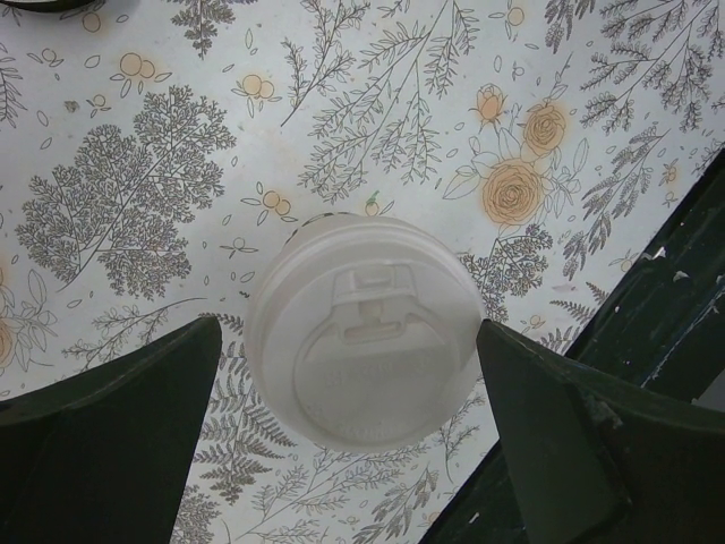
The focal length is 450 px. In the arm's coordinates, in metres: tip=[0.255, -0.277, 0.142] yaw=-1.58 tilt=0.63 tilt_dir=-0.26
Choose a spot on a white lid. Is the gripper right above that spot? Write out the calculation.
White lid: at (366, 312)
Where the gripper would land: (349, 329)
Gap right in the picture ≈ 0.005 m
Gap up in the picture ≈ 0.007 m
Picture right, in the arm's axes = (cos(yaw), sin(yaw)) = (cos(-1.58), sin(-1.58)) = (-0.009, -1.000)
Picture up, in the arm's axes = (-sin(yaw), cos(yaw)) = (1.000, -0.009)
Move = gap right × picture right + gap up × picture up = 0.005 × (-0.009, -1.000) + 0.007 × (1.000, -0.009) = (0.007, -0.005) m
Target = tip + move = (0.255, -0.277) + (0.007, -0.005) = (0.262, -0.282) m
Distance to move = √(0.007² + (-0.005)²) = 0.009 m
Lined up (within 0.02 m)? 0.009 < 0.02, so yes
